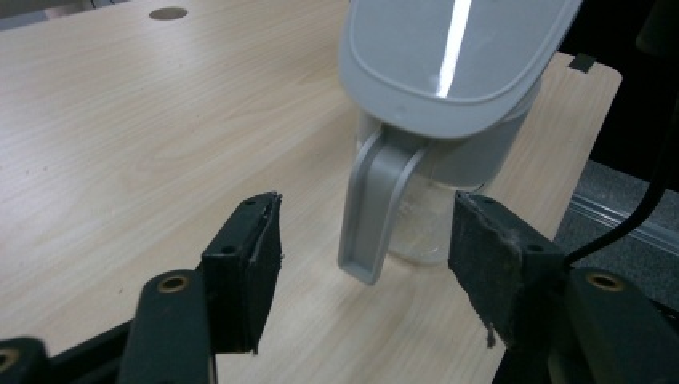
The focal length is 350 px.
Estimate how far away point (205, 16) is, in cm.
46.3
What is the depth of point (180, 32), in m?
0.42
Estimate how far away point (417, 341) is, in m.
0.18
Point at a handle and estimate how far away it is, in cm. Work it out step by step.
Pixel: (394, 149)
Opposite edges: (348, 192), (394, 210)
Size in pixels = √((394 − 348)² + (210 − 192)²) = 49 px
True size ≈ 2.1 cm
Distance = focal length × true size / size in pixels = 350 × 2.1 / 49 = 15.0 cm
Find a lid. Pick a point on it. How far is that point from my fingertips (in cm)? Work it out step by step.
Where the fingertips would meet: pixel (369, 215), depth ≈ 11.4 cm
Lid: pixel (444, 60), depth ≈ 13.8 cm
Ahead = object depth − fingertip depth = 13.8 − 11.4 = 2.4 cm
Right of the fingertips ≈ 3.2 cm
Down from the fingertips ≈ -6.0 cm
Straight-line distance = √(ahead² + right² + down²) = √(2.4² + 3.2² + (-6.0)²) = 7.2 cm
